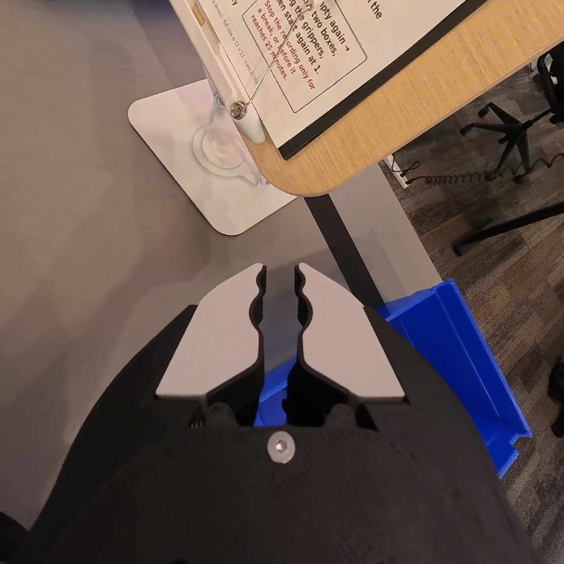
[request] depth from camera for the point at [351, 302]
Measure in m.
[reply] Approximately 0.098 meters
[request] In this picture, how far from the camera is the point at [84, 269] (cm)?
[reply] Approximately 26.4 centimeters
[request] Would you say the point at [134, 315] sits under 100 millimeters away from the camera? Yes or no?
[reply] No
